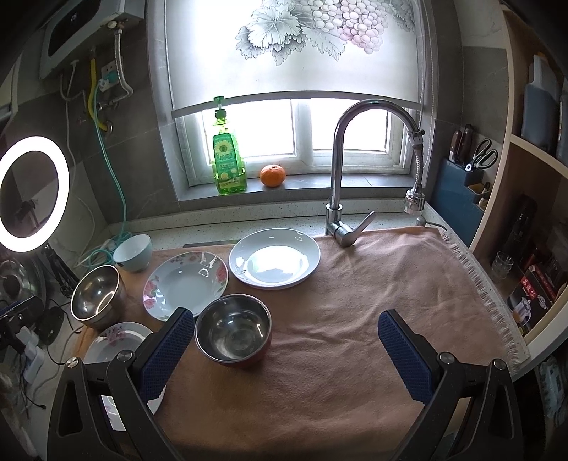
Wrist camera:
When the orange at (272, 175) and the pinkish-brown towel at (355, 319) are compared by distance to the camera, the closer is the pinkish-brown towel.
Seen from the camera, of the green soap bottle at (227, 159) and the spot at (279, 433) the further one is the green soap bottle at (227, 159).
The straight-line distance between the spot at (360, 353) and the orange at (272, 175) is 493 mm.
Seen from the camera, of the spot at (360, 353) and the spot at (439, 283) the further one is the spot at (439, 283).
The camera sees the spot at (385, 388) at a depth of 237 mm.
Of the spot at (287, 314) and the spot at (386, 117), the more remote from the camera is the spot at (386, 117).
